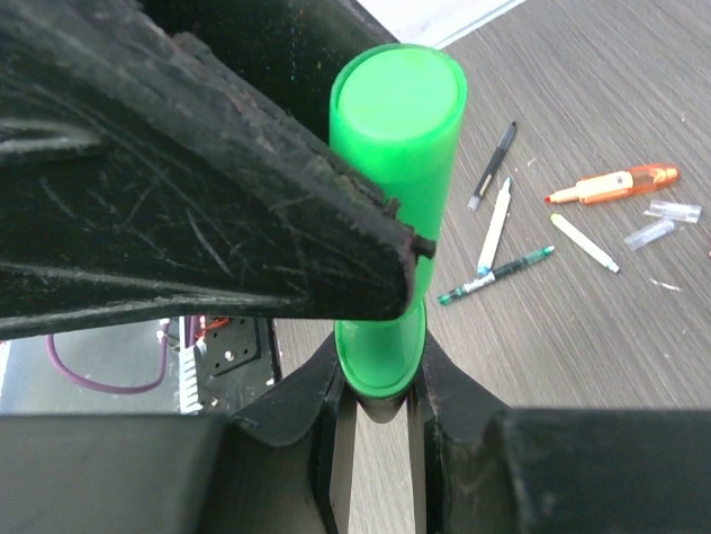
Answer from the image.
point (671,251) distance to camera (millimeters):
397
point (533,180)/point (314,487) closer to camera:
point (314,487)
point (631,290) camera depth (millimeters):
399
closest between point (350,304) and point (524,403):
point (350,304)
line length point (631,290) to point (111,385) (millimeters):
608
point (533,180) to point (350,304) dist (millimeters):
481
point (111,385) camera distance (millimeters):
635
